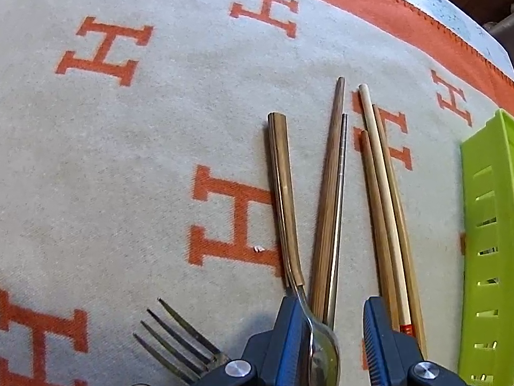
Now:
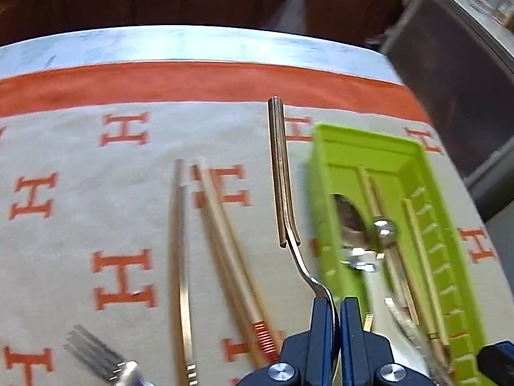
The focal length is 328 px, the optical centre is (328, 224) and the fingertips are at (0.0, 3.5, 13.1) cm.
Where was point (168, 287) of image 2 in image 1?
[310, 252]
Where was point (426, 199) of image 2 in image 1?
out of view
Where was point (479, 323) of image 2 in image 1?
out of view
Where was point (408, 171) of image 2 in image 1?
out of view
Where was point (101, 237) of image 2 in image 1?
[212, 144]
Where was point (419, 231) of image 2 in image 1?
out of view
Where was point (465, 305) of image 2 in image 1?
out of view
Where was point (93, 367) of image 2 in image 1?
[166, 360]
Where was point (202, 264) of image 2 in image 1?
[355, 230]
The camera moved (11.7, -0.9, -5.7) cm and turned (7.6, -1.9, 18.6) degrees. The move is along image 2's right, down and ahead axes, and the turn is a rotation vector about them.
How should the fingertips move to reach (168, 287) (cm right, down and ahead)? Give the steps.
Match in image 1: (310, 252)
Lens distortion: too large to triangulate
Estimated depth ≈ 21.0 cm
Right of the camera ≈ -11.3 cm
Down from the camera ≈ 4.4 cm
Offset = (right, down, depth) − fingertips = (-11.3, 4.4, 21.0) − (0.0, 3.5, 13.1) = (-11.3, 0.9, 7.9) cm
Would the fingertips close on that exact spot? no
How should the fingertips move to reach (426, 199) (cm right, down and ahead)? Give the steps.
Match in image 1: out of view, so can't triangulate
Estimated depth ≈ 30.6 cm
Right of the camera ≈ 9.4 cm
Down from the camera ≈ -2.4 cm
Offset = (right, down, depth) − fingertips = (9.4, -2.4, 30.6) − (0.0, 3.5, 13.1) = (9.4, -5.9, 17.5) cm
Would the fingertips close on that exact spot? no
